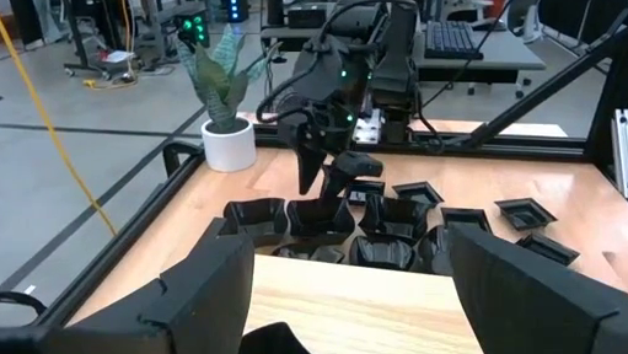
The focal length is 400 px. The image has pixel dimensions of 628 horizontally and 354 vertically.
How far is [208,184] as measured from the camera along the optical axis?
695 millimetres

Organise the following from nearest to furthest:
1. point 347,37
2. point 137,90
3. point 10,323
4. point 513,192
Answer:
point 347,37 → point 513,192 → point 10,323 → point 137,90

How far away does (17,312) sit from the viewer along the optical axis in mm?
1451

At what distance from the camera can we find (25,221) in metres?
2.050

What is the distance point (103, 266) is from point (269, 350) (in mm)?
366

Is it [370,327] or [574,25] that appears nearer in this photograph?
[370,327]

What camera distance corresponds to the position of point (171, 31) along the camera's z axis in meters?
4.790

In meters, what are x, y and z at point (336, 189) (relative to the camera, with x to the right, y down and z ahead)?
(0.030, 0.017, 0.547)

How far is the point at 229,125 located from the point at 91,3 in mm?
4319

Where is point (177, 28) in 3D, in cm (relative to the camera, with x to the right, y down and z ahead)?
(-166.8, -180.9, 478.1)

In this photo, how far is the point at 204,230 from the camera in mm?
584

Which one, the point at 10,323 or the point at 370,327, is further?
the point at 10,323

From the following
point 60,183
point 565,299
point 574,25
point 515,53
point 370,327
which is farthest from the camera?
point 574,25

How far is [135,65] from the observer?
4.379 m

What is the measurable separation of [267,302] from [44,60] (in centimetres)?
587.5

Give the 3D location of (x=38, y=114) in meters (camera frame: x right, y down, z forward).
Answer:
(-2.319, -0.522, 3.284)

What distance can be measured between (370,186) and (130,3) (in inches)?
180.52

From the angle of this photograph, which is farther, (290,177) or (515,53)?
(515,53)

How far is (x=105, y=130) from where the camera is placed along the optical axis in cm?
303.8

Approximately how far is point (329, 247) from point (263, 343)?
0.958 ft

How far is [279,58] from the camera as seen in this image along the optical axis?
4.122 ft

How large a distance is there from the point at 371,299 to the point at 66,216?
2.246m

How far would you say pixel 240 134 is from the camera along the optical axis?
71.2 cm
